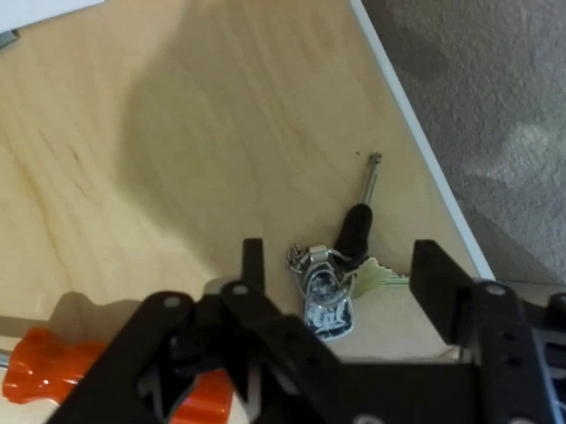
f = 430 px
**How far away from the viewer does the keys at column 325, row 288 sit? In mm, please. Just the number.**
218

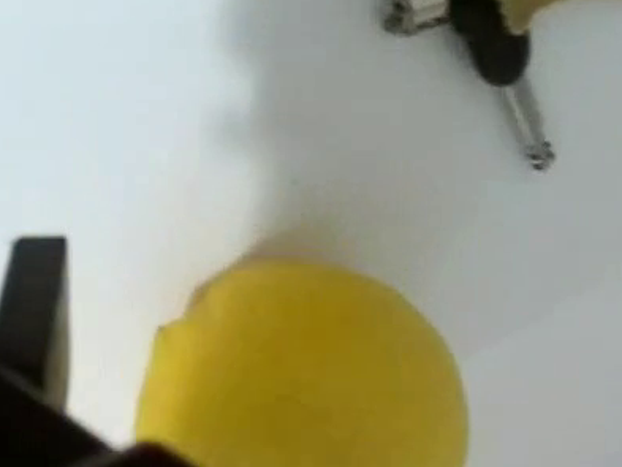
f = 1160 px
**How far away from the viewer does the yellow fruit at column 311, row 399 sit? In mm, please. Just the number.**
231

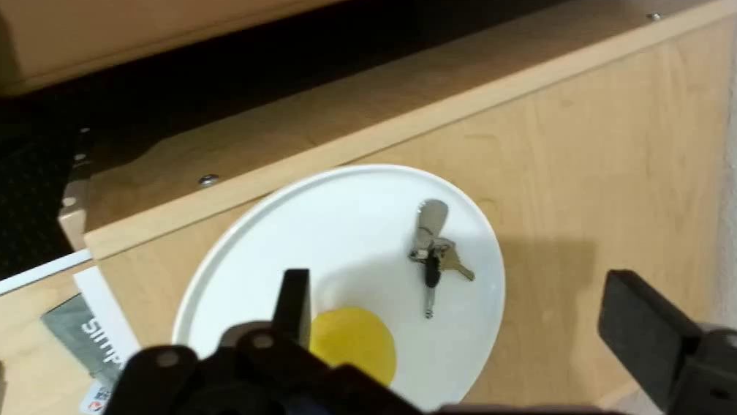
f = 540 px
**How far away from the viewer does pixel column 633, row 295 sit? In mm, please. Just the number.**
142

